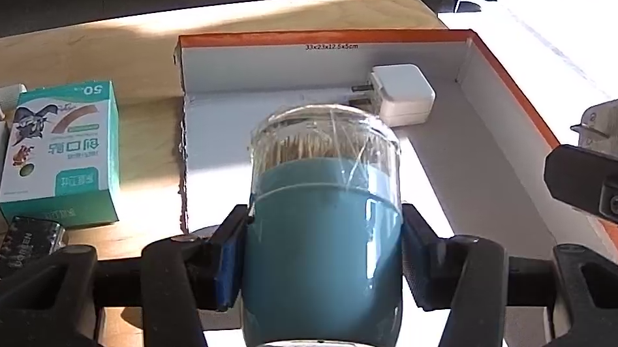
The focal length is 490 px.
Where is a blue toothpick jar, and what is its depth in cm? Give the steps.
Position in the image: (325, 228)
Edges: (249, 226), (401, 227)
Apparent size = √((401 − 249)² + (227 − 226)²) = 152 px
Physical size ≈ 3.7 cm
Depth = focal length × physical size / apparent size = 490 × 3.7 / 152 = 11.9 cm
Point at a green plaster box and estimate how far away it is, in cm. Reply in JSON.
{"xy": [64, 152], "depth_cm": 21.7}
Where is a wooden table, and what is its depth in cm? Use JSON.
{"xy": [0, 58], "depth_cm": 30.9}
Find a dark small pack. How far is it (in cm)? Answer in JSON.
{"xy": [31, 244], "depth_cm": 18.8}
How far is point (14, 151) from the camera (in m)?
0.21
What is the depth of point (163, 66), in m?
0.32
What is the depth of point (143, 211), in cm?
23.1
